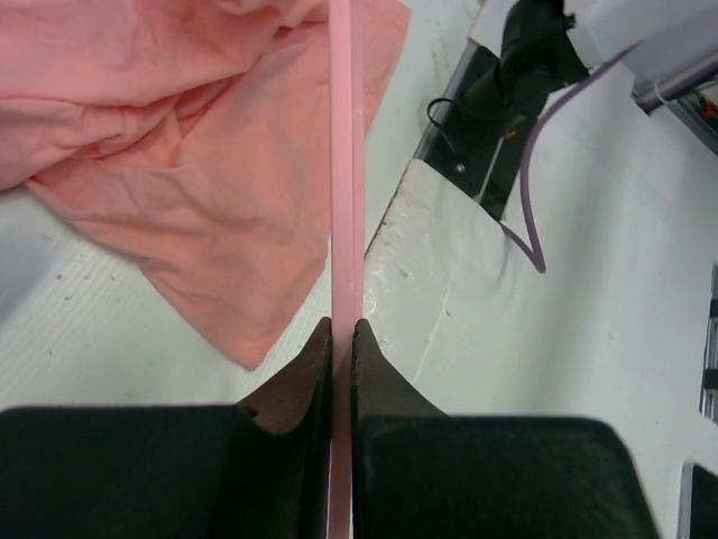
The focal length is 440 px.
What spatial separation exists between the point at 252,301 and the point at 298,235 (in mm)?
70

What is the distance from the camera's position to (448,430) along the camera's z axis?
0.03 m

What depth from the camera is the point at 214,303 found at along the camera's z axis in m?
0.33

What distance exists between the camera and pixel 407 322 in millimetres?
402

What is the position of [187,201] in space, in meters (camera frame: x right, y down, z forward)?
(-0.130, -0.052, 0.318)

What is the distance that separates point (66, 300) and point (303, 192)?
0.643 ft

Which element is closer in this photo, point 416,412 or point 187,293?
point 416,412

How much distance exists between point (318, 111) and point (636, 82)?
557 millimetres

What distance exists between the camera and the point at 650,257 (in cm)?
60.0

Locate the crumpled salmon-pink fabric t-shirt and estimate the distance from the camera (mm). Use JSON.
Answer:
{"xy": [192, 145], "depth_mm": 337}

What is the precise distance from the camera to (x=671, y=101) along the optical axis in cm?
65.8

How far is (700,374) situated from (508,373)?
0.35 m

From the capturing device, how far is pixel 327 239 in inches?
15.24

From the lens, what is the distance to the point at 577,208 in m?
0.55

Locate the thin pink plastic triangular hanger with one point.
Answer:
(347, 170)

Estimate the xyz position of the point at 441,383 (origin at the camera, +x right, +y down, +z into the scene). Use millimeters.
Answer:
(69, 102, 403)

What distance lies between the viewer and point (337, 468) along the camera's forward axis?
11.4cm

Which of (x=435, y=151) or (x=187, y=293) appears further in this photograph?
(x=435, y=151)

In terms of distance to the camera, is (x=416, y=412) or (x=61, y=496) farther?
(x=416, y=412)
